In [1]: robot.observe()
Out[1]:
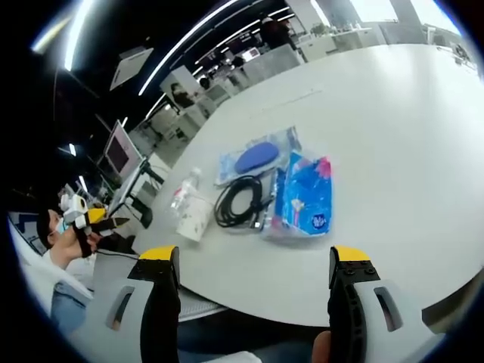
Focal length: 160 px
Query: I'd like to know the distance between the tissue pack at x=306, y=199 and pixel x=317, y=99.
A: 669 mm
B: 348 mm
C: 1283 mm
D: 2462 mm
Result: B
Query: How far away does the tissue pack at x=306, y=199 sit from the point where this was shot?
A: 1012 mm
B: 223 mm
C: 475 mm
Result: B
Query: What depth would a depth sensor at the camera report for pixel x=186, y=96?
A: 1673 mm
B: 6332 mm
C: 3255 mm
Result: C
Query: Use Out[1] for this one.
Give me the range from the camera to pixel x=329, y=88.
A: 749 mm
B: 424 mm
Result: B
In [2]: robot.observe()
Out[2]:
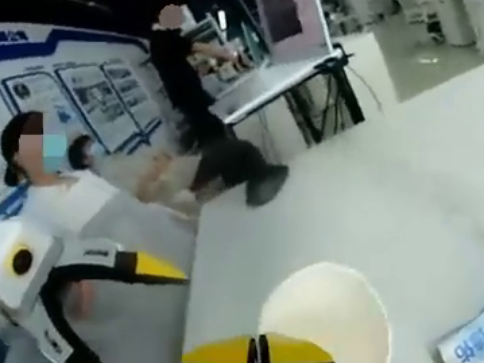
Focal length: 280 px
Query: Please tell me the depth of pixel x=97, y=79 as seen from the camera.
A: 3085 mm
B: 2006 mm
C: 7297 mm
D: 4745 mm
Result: A
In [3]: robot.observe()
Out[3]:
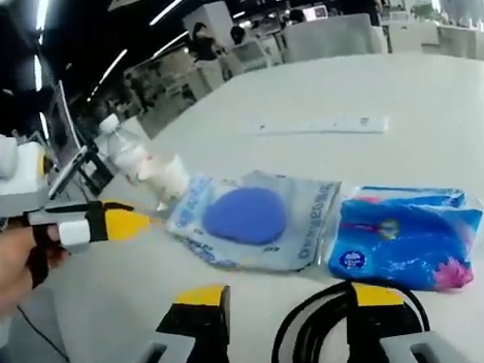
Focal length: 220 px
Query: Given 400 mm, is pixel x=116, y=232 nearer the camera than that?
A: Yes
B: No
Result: A
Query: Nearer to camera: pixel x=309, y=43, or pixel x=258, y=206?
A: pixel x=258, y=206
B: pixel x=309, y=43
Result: A
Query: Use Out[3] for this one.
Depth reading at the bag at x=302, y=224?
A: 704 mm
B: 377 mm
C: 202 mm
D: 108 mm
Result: C
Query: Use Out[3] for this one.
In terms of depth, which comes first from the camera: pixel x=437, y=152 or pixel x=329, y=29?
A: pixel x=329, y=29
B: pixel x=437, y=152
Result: B
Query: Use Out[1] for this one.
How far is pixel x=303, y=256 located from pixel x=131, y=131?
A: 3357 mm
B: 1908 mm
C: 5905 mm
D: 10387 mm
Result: C
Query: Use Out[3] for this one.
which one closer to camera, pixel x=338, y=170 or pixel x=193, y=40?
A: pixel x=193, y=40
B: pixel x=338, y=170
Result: B
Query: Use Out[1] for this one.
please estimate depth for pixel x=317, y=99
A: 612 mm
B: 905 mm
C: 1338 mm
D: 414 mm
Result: D
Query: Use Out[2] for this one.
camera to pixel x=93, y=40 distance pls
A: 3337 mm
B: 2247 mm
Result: A
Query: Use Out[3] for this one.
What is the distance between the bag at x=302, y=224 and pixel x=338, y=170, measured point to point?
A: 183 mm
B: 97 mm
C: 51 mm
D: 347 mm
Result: B
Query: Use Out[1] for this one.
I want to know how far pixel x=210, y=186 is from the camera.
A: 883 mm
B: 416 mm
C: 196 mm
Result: B
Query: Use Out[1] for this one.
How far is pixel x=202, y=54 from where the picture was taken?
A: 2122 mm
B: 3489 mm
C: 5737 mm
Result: B
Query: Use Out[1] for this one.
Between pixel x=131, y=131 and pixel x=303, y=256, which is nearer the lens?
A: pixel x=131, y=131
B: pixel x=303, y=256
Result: B
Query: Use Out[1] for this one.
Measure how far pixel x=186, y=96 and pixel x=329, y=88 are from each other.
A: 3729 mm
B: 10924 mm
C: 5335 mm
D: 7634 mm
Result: A
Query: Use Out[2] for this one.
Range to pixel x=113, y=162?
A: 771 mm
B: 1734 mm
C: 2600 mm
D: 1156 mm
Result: B
